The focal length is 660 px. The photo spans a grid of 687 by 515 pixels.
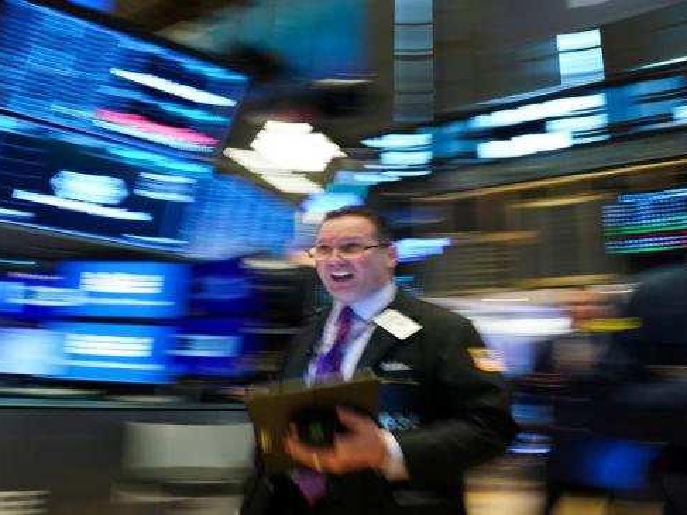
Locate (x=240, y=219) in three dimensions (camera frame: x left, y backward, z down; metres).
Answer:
(0.81, -5.24, -0.30)

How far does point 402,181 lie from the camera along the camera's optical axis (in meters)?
7.77

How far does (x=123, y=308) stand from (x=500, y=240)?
14.4 feet

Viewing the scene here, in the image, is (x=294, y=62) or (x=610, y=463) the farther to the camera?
(x=294, y=62)

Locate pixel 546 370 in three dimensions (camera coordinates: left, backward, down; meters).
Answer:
(-1.24, -4.02, 0.69)

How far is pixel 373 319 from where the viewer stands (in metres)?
1.78

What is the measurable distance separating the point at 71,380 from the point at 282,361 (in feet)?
8.23

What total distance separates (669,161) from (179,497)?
5.11 m

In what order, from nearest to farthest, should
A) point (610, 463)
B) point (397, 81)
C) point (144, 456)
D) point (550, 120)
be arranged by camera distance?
point (610, 463) < point (144, 456) < point (550, 120) < point (397, 81)

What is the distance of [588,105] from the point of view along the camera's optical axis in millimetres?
6722

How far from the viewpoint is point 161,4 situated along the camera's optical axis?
22.0 ft

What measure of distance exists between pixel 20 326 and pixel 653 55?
6.23 metres

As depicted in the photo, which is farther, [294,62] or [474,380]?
[294,62]

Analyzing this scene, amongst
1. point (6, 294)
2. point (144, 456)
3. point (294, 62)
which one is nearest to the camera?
point (144, 456)

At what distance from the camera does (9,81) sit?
365cm

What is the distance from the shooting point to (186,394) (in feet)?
14.1

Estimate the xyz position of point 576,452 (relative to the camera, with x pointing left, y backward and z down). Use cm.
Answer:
(-57, -162, 48)

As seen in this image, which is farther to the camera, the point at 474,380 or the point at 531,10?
the point at 531,10

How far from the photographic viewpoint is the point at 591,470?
1.51 meters

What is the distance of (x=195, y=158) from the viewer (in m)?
4.36

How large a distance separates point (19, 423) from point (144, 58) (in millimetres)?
2211

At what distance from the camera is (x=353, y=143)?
7.55 m

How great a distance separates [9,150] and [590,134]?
207 inches
